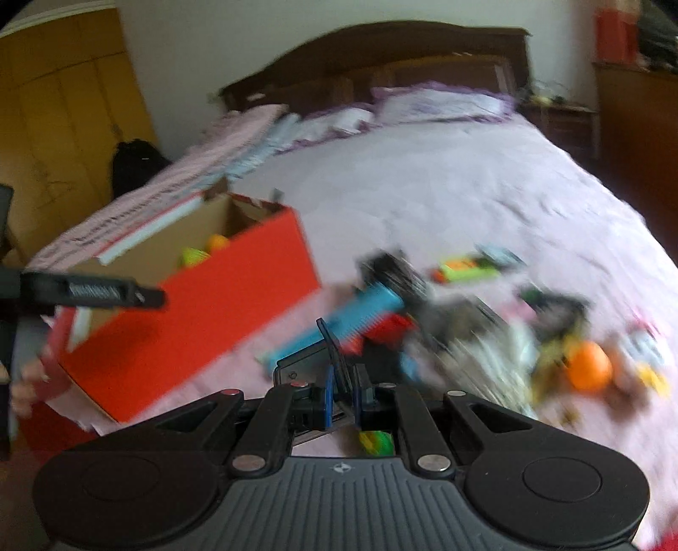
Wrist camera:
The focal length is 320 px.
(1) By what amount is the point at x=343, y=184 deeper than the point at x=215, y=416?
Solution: The point at x=343, y=184 is 0.72 m farther back.
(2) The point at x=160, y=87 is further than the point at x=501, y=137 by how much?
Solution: Approximately 1.01 m.
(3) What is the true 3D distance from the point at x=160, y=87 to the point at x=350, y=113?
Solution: My estimate is 1.86 m.
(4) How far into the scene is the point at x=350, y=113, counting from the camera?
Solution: Somewhere near 1.49 m.
